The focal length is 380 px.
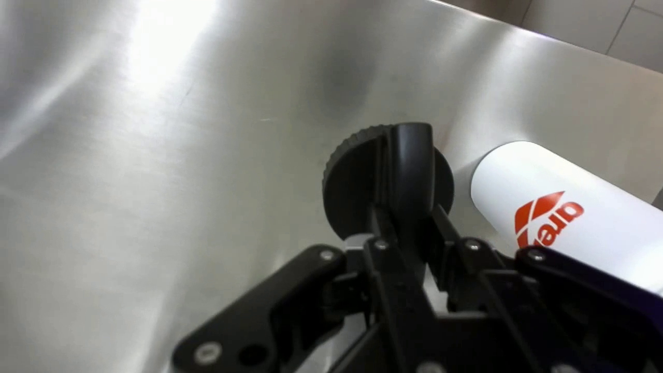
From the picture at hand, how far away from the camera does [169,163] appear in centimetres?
38.7

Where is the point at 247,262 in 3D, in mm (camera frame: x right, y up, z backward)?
(-100, -85, -435)

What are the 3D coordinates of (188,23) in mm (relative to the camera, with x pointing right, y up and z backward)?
(-130, 147, -339)

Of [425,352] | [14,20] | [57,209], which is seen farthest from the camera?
[57,209]

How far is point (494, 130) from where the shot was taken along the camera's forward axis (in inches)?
15.02

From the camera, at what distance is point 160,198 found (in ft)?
1.317

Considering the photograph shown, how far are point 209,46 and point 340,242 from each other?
9.40 inches

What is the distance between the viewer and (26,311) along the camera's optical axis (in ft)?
1.480

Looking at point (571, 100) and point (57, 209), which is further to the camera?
point (57, 209)

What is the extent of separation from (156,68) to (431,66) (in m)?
0.257

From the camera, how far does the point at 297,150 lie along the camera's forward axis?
1.263 feet

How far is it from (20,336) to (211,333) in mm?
538

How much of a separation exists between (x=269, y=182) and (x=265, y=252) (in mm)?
86

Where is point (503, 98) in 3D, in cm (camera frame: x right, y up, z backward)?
(16.4, 8.7, -37.0)

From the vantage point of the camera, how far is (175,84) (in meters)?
0.358

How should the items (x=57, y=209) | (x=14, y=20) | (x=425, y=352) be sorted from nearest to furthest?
(x=425, y=352)
(x=14, y=20)
(x=57, y=209)

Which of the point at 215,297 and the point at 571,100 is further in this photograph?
the point at 215,297

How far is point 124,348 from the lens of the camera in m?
0.477

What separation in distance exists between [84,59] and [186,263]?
22.9cm

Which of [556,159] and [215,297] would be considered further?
[215,297]

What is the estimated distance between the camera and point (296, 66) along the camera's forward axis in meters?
0.355

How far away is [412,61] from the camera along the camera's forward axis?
355 mm

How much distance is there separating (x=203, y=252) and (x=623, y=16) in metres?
1.540
